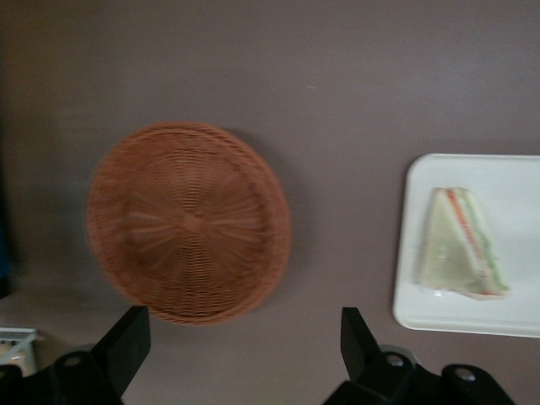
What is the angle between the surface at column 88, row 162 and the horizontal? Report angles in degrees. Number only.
0
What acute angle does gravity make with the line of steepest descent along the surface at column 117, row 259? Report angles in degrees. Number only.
35
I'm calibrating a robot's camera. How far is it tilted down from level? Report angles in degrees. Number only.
76
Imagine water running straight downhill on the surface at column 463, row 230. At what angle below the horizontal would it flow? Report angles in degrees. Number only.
1
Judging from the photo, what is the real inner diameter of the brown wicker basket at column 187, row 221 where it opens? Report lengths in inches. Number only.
10.8
